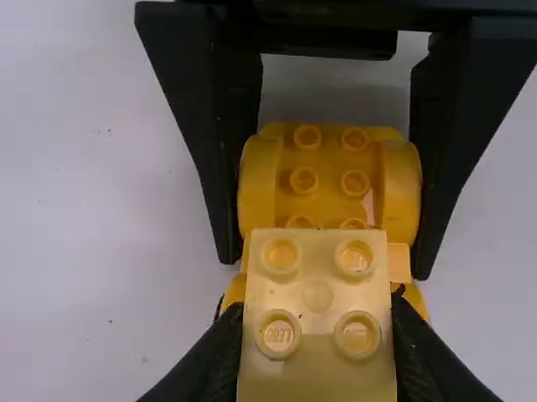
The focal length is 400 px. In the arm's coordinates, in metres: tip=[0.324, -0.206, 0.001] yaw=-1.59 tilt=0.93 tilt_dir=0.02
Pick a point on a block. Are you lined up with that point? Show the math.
Block: pixel (317, 372)
Where the gripper would land if lowered straight down: (318, 321)
Offset right in the image ≈ 0.000 m
Offset up in the image ≈ -0.011 m
Image right, in the arm's axes = (cos(yaw), sin(yaw)) = (cos(-1.59), sin(-1.59)) = (-0.019, -1.000)
Image up, in the arm's axes = (-sin(yaw), cos(yaw)) = (1.000, -0.019)
Move = offset right × image right + offset up × image up = 0.000 × (-0.019, -1.000) + (-0.011) × (1.000, -0.019) = (-0.011, 0.000) m
Goal = tip + move = (0.324, -0.206) + (-0.011, 0.000) = (0.313, -0.206) m
Length of the move = √((-0.011)² + 0.000²) = 0.011 m
Lined up (within 0.02 m)? 0.011 < 0.02, so yes
